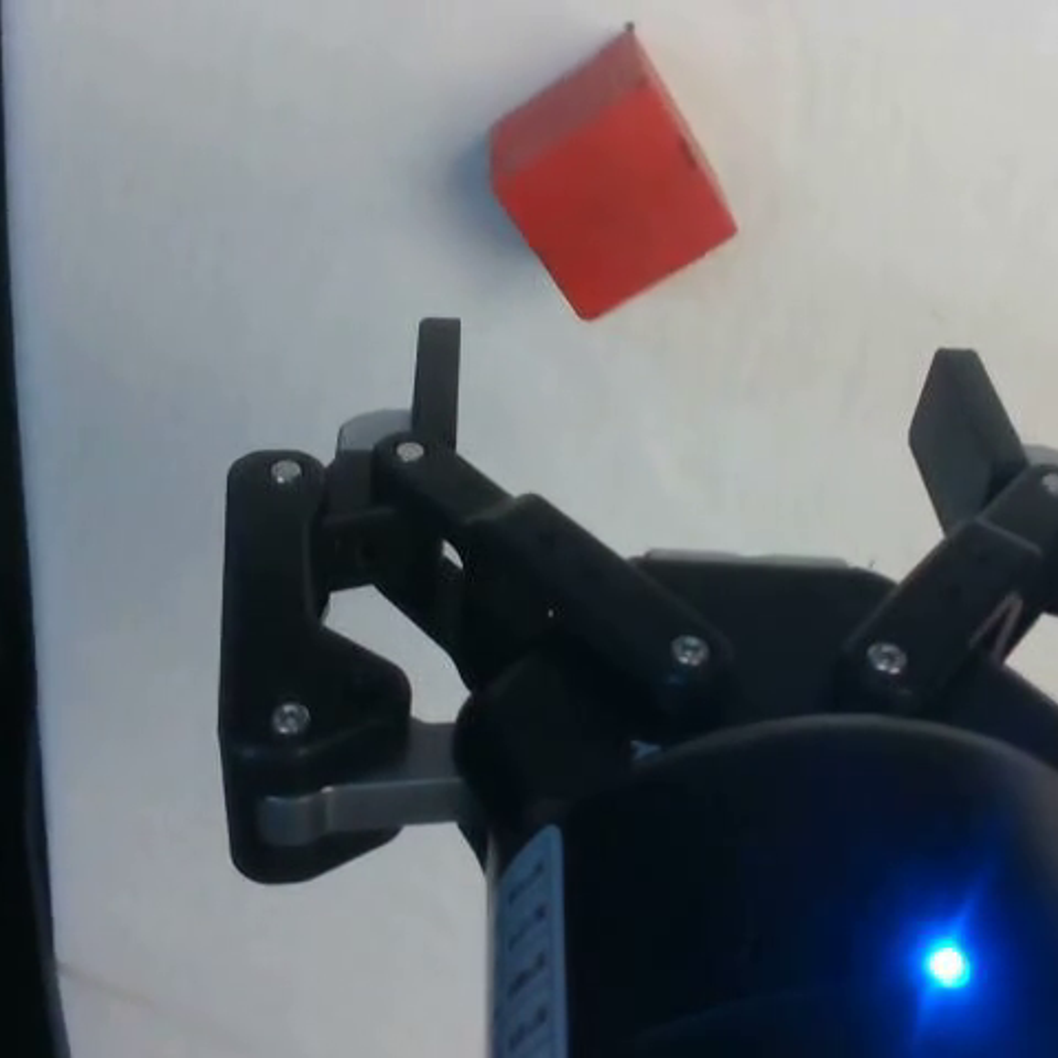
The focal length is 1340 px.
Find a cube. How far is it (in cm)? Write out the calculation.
Pixel: (611, 173)
Edges: (518, 227), (689, 126)
Apparent size = sqrt((689 - 518)^2 + (227 - 126)^2) = 199 px
Real size: about 5.0 cm
Distance from the camera = focal length * real size / apparent size = 1340 * 5.0 / 199 = 33.7 cm
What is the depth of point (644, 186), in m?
0.349
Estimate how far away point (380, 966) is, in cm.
59.7
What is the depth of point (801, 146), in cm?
39.6
